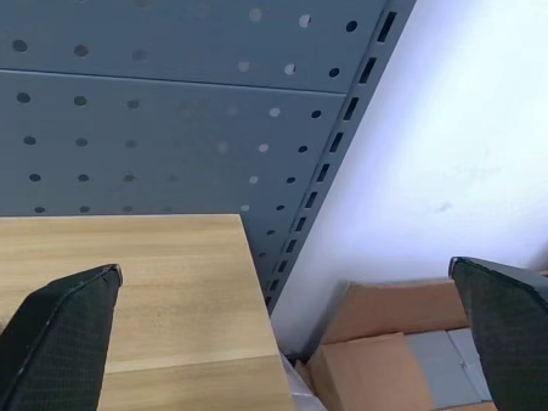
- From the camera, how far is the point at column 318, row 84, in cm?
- 28.4 centimeters
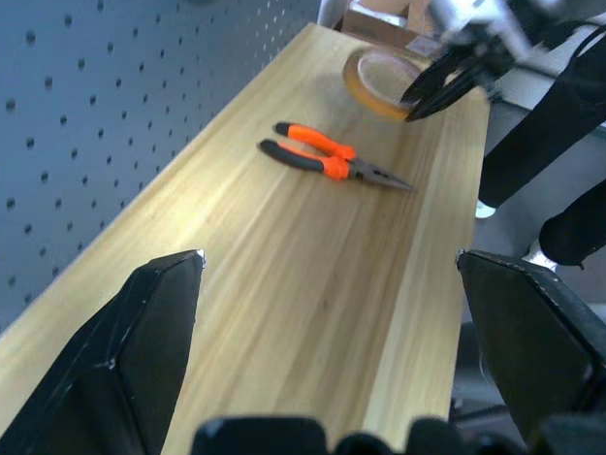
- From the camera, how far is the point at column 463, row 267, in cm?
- 10.5 centimeters
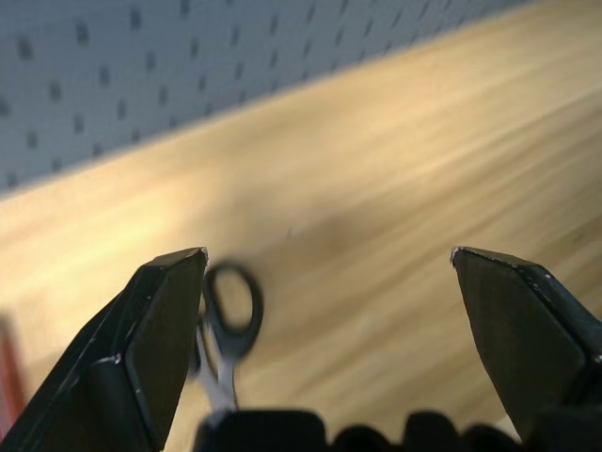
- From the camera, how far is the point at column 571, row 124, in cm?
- 26.8 centimeters
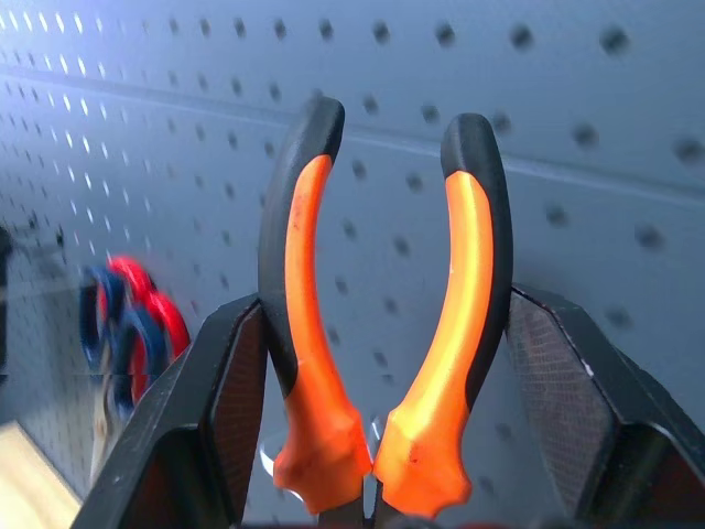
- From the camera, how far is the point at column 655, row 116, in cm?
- 11.1 centimeters
